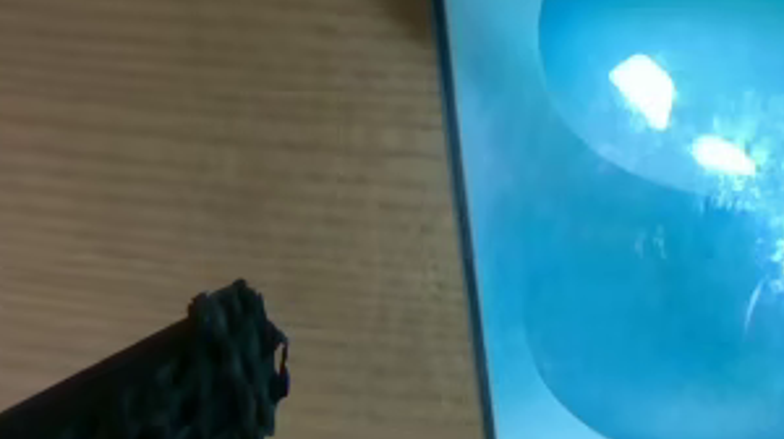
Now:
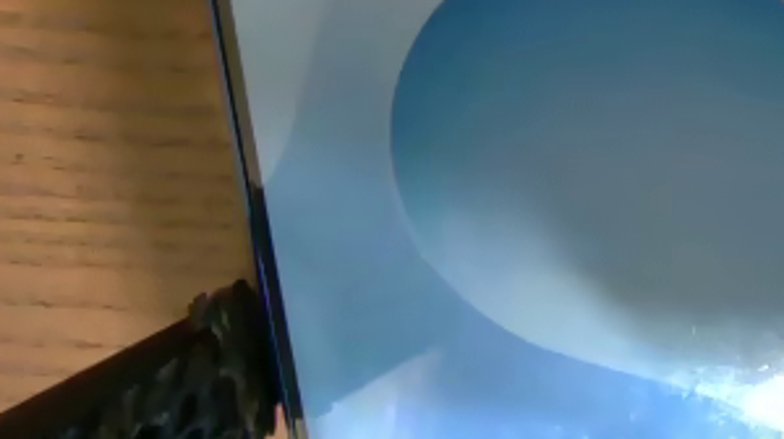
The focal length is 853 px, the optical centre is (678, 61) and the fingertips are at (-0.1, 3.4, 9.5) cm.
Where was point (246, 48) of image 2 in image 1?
out of view
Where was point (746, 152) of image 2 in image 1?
[769, 40]
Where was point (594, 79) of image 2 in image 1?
out of view
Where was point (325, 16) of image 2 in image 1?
out of view
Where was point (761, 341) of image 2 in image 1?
[777, 169]
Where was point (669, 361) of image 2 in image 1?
[716, 182]
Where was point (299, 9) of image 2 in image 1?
out of view
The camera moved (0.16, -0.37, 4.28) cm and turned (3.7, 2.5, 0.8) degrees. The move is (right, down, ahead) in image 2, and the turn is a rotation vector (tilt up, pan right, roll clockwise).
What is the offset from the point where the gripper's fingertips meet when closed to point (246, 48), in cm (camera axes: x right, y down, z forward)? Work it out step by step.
Same point in image 1: out of view, so can't triangulate
Depth: about 7.8 cm
Right of the camera = (x - centre x) * depth / focal length = (246 - 678) * 7.8 / 853 = -4.0 cm
Down from the camera = (y - centre y) * depth / focal length = (48 - 61) * 7.8 / 853 = -0.1 cm
Offset = (right, down, depth) - fingertips = (-4.0, -0.1, 7.8) - (-0.1, 3.4, 9.5) = (-3.9, -3.5, -1.7) cm
Is that point where the fingertips would close? no
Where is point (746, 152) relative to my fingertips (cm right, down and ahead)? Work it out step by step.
Same point in image 1: (769, 40)
Lens distortion: small
Without the rotation = (769, 40) rotated by (-3.7, -2.5, -0.8) degrees = (732, 94)
Shift in y = 94 - 152 = -58 px
Pixels from centre = 94 - 61 = 33 px
Depth = (focal length * move down - pixels from centre * move ahead) / shift = (853 * (-0.37) - 33 * 4.28) / (-58) = (-315.61 - 141.24) / (-58) = -456.85 / (-58) = 7.9 cm
Right of the camera = (x - centre x) * depth / focal length = (746 - 678) * 7.9 / 853 = 0.6 cm
Down from the camera = (y - centre y) * depth / focal length = (152 - 61) * 7.9 / 853 = 0.8 cm
Offset = (right, down, depth) - fingertips = (0.6, 0.8, 7.9) - (-0.1, 3.4, 9.5) = (0.7, -2.6, -1.6) cm
Is that point where the fingertips would close? no
